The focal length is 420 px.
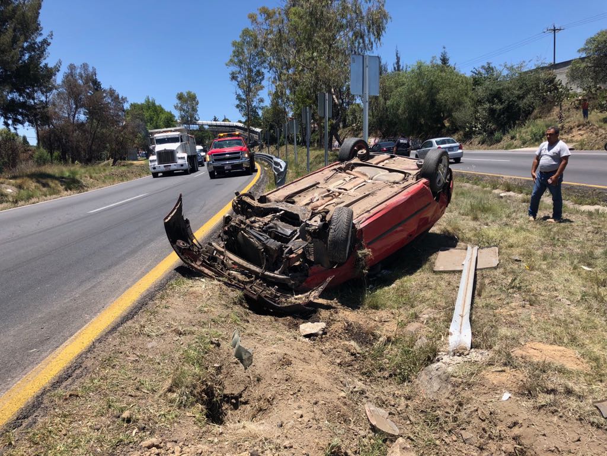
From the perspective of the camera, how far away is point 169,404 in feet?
8.36

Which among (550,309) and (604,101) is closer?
(550,309)

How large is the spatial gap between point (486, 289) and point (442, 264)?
3.29 feet

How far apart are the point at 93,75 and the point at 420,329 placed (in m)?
42.7

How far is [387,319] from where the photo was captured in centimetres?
455

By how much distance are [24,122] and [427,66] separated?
38754 mm

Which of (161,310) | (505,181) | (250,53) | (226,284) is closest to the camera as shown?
(161,310)

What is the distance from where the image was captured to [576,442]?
2.54m

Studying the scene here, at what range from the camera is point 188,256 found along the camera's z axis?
489 cm

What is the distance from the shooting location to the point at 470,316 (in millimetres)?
4262

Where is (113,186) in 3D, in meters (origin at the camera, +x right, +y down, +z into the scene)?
(-9.94, -2.16, 21.92)

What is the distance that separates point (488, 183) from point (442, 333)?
9.78 m

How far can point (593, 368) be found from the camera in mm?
3164

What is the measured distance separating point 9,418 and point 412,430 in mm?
2480

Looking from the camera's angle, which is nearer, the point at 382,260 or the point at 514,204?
the point at 382,260

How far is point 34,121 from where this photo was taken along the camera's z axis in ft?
75.4

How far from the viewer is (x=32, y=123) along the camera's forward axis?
23109 millimetres

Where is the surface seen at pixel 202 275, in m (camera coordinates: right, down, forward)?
(-1.21, 0.57, 5.02)

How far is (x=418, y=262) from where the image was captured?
623 centimetres

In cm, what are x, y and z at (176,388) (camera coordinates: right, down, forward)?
(-81, 102, 269)

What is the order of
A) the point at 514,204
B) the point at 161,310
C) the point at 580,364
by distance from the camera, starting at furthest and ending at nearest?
the point at 514,204
the point at 161,310
the point at 580,364

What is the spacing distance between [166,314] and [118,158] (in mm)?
49034

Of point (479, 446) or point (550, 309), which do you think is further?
point (550, 309)
